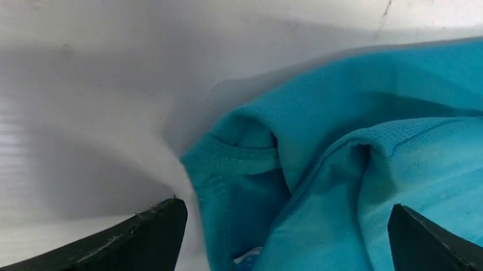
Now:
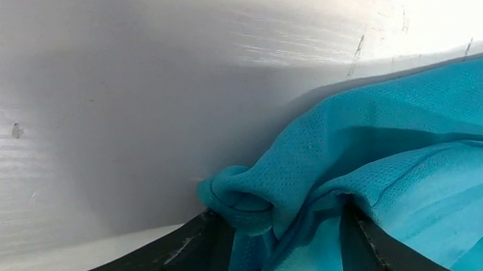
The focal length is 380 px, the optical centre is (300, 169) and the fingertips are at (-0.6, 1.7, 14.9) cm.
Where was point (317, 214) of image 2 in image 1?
[333, 167]
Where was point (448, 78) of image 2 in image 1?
[470, 52]
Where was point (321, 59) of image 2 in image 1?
[349, 18]
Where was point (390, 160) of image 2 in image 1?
[409, 121]
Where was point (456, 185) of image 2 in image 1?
[472, 159]
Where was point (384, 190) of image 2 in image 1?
[403, 145]
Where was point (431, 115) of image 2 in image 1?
[452, 85]
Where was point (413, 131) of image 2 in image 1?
[432, 103]
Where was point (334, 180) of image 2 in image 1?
[350, 133]
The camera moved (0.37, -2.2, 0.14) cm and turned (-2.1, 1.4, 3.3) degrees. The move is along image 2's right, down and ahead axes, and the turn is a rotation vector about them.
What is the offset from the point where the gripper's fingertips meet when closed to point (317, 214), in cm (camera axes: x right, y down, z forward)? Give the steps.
In image 1: (333, 167)
Lens distortion: small
Without the rotation = (333, 167) rotated by (2.1, -1.4, -3.3) degrees = (323, 151)
Shift in y = 151 − 214 = -63 px
Pixels from centre = 151 − 169 = -18 px
Depth = (focal length × move down − pixels from centre × move ahead) ÷ shift = (380 × (-2.2) − (-18) × 0.14) ÷ (-63) = (-836 − (-2.52)) ÷ (-63) = -833.48 ÷ (-63) = 13.2 cm
Right of the camera = (x − centre x) × depth ÷ focal length = (317 − 300) × 13.2 ÷ 380 = 0.6 cm
Down from the camera = (y − centre y) × depth ÷ focal length = (214 − 169) × 13.2 ÷ 380 = 1.6 cm
Offset = (right, down, depth) − fingertips = (0.6, 1.6, 13.2) − (-0.6, 1.7, 14.9) = (1.2, -0.1, -1.7) cm
Is that point where the fingertips would close? maybe
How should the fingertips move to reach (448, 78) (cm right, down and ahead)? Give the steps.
In image 1: (470, 52)
Lens distortion: small
Without the rotation = (470, 52) rotated by (2.1, -1.4, -3.3) degrees = (454, 28)
Shift in y = 28 − 78 = -50 px
Pixels from centre = 28 − 169 = -141 px
Depth = (focal length × move down − pixels from centre × move ahead) ÷ shift = (380 × (-2.2) − (-141) × 0.14) ÷ (-50) = (-836 − (-19.74)) ÷ (-50) = -816.26 ÷ (-50) = 16.3 cm
Right of the camera = (x − centre x) × depth ÷ focal length = (448 − 300) × 16.3 ÷ 380 = 6.3 cm
Down from the camera = (y − centre y) × depth ÷ focal length = (78 − 169) × 16.3 ÷ 380 = -3.9 cm
Offset = (right, down, depth) − fingertips = (6.3, -3.9, 16.3) − (-0.6, 1.7, 14.9) = (6.9, -5.6, 1.4) cm
Is that point where the fingertips would close? no
